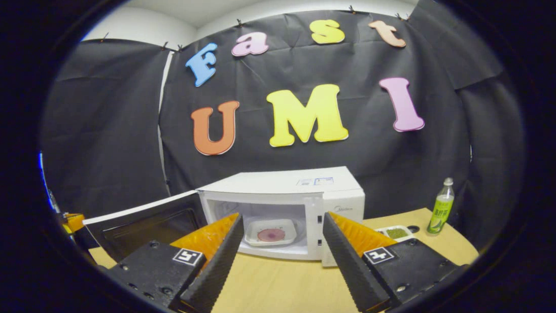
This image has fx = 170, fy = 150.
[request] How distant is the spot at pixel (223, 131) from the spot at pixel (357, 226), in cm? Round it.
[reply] As the crow flies, the spot at pixel (357, 226) to the spot at pixel (223, 131) is 78 centimeters.
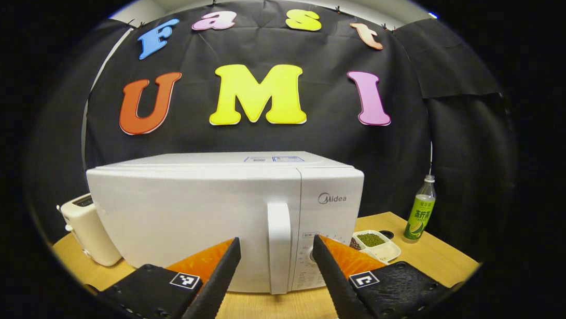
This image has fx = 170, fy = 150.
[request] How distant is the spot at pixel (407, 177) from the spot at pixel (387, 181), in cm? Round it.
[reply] As the crow flies, the spot at pixel (387, 181) to the spot at pixel (407, 177) is 14 centimeters.
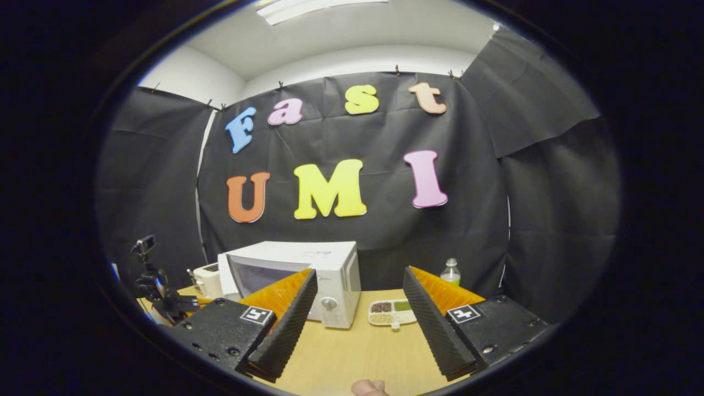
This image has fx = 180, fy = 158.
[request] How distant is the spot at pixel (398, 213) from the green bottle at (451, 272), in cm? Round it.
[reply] As the crow flies, the green bottle at (451, 272) to the spot at pixel (398, 213) is 40 centimeters.
